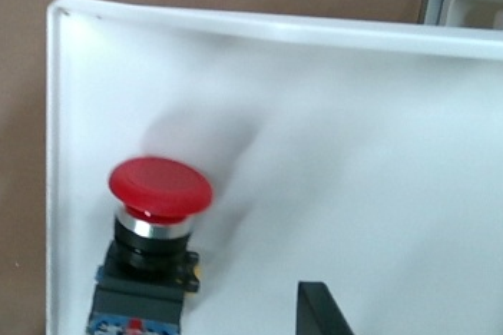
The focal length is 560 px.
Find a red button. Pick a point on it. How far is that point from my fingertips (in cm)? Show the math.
Where the fingertips would meet: pixel (139, 295), depth ≈ 16.4 cm
Red button: pixel (161, 191), depth ≈ 21.0 cm
Ahead = object depth − fingertip depth = 21.0 − 16.4 = 4.6 cm
Right of the fingertips ≈ 0.5 cm
Down from the fingertips ≈ -2.3 cm
Straight-line distance = √(ahead² + right² + down²) = √(4.6² + 0.5² + (-2.3)²) = 5.2 cm
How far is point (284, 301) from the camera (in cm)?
24.1
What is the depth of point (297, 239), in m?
0.230
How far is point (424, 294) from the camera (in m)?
0.228
